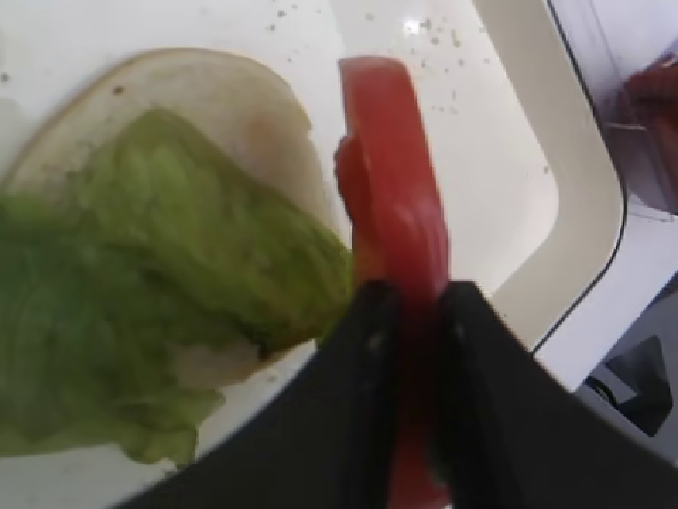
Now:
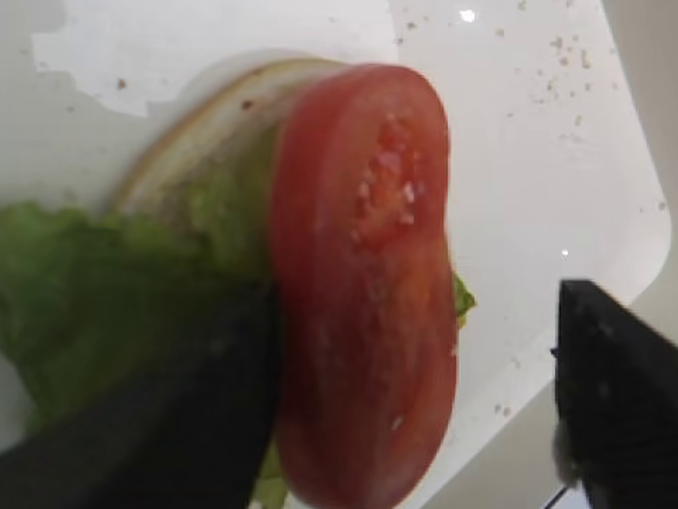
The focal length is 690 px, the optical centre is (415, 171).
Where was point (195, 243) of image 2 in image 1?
[79, 217]
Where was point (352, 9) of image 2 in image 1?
[222, 1]
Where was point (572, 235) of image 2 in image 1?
[461, 200]
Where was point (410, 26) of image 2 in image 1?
[280, 14]
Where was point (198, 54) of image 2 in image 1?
[75, 48]
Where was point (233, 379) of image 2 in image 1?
on the gripper
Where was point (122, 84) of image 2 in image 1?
[3, 78]
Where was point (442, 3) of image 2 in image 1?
out of view
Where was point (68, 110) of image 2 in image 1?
out of view
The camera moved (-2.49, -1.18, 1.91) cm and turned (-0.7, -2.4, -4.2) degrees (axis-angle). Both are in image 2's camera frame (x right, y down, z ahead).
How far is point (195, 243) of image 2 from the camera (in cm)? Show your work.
Match in image 1: (79, 217)
Lens distortion: small
With the camera's turn undone = (79, 217) rotated by (0.7, 2.4, 4.2) degrees = (112, 185)
Disparity in x = 112 − 195 = -83 px
Pixels from centre = 112 − 415 = -303 px
Depth = (focal length × move right − pixels from centre × move ahead) ÷ disparity = (690 × (-2.49) − (-303) × 1.91) ÷ (-83) = (-1718.1 − (-578.73)) ÷ (-83) = -1139.37 ÷ (-83) = 13.7 cm
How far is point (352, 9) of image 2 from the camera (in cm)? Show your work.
Match in image 1: (222, 1)
Lens distortion: small
With the camera's turn undone = (222, 1) rotated by (0.7, 2.4, 4.2) degrees = (265, -19)
Disparity in x = 265 − 352 = -87 px
Pixels from centre = 265 − 415 = -150 px
Depth = (focal length × move right − pixels from centre × move ahead) ÷ disparity = (690 × (-2.49) − (-150) × 1.91) ÷ (-87) = (-1718.1 − (-286.5)) ÷ (-87) = -1431.6 ÷ (-87) = 16.5 cm
